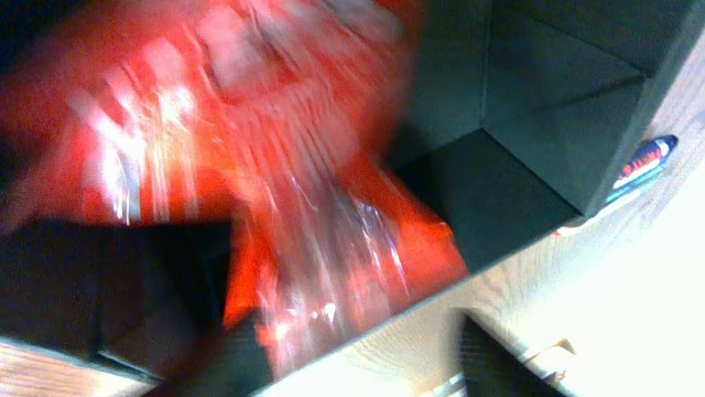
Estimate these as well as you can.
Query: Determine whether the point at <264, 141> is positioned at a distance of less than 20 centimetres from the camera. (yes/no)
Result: yes
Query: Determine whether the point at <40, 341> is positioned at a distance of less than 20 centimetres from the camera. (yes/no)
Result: yes
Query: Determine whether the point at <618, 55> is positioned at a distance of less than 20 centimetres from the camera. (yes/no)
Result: yes
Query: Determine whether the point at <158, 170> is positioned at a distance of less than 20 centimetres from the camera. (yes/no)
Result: yes
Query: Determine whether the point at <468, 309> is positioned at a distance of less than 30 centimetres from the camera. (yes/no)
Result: no
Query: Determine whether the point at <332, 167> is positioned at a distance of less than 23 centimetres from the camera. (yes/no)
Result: yes
